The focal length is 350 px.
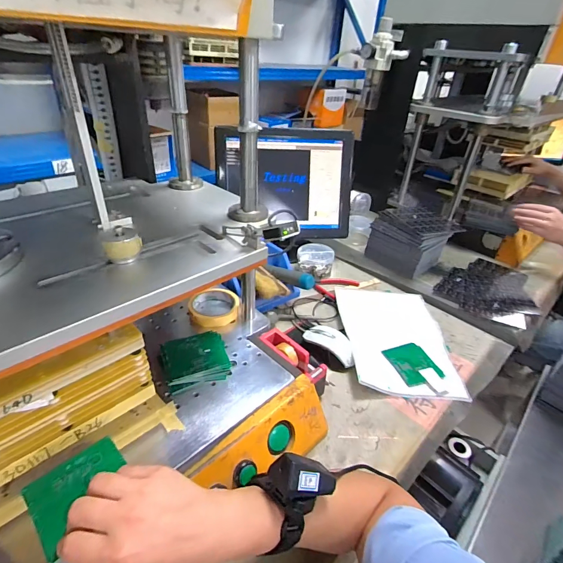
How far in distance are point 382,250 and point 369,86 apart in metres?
0.520

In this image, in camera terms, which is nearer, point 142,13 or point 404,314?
point 142,13

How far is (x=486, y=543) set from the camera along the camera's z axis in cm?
52.0

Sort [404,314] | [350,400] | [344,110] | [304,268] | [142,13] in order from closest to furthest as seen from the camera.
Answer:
[142,13], [350,400], [404,314], [304,268], [344,110]

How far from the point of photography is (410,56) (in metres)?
1.041

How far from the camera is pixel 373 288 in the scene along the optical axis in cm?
88.1

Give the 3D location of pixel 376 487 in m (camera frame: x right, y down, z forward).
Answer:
(0.109, 0.236, 0.398)

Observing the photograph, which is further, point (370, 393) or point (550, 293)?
point (550, 293)

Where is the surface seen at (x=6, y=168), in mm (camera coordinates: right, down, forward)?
(-990, -405, 1249)

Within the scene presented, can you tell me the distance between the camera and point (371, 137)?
125.2 centimetres

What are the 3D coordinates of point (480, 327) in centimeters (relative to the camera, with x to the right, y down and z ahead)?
(46.7, 10.7, 81.4)

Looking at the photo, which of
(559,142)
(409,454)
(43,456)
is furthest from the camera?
(559,142)

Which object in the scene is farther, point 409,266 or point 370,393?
point 409,266

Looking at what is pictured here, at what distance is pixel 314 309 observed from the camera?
2.611 feet

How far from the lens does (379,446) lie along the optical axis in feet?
1.731

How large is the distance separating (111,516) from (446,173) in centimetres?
136.0

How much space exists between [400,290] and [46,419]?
740 mm

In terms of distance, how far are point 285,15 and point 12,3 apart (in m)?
2.465

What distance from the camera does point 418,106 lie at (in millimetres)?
1021

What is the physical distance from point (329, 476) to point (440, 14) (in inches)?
45.80

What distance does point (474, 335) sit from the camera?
0.733 meters

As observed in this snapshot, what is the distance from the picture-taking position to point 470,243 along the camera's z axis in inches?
42.34

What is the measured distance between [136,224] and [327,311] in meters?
0.456
